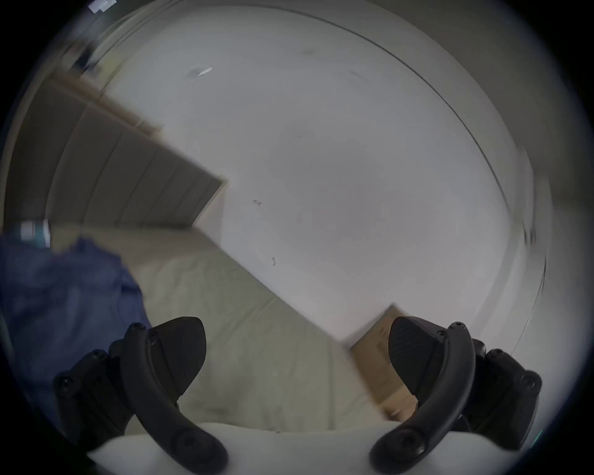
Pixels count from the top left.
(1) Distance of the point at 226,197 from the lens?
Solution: Approx. 1091 mm.
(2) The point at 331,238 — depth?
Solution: Approx. 1137 mm.
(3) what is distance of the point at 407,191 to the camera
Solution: Approx. 1133 mm.
